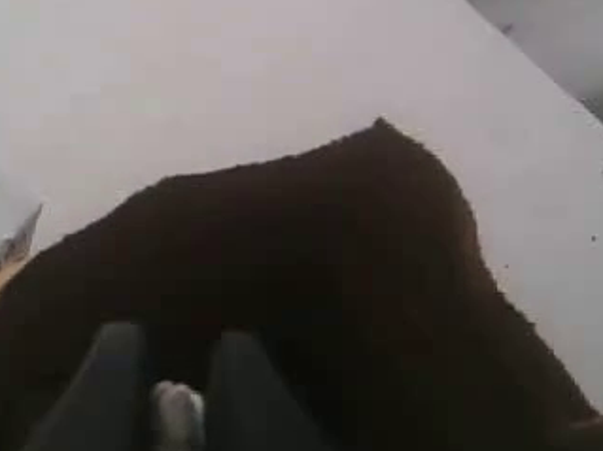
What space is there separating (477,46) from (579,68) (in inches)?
5.09

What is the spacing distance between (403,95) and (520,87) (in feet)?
0.248

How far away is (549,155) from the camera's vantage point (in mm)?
558

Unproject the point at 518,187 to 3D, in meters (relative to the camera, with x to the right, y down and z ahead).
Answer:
(0.120, -0.022, 0.542)

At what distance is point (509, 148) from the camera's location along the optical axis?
551mm

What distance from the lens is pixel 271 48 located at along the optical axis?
0.539 m

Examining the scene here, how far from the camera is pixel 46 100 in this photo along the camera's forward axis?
19.11 inches

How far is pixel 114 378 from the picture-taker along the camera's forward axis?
99 mm

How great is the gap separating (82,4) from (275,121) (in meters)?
0.131

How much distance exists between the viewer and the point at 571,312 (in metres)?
0.518

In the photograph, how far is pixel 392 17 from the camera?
57.2 cm

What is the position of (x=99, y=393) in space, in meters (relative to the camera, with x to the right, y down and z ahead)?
(-0.021, 0.017, 0.096)

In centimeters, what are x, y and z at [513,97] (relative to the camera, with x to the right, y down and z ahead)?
(12.4, -7.7, 56.8)

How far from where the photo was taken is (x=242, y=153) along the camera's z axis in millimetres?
501

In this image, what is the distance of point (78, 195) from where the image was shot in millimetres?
464
